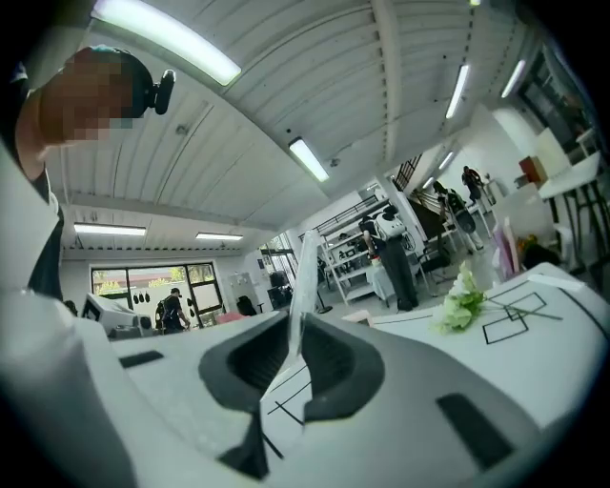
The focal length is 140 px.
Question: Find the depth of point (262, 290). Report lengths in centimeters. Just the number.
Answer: 507.5

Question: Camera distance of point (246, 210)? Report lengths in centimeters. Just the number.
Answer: 325.5

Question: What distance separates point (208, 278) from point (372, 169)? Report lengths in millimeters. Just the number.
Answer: 5900

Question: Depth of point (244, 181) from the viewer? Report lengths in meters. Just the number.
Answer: 2.399

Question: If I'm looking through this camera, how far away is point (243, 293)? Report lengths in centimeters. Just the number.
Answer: 455.2

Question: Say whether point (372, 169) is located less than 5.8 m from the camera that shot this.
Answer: yes

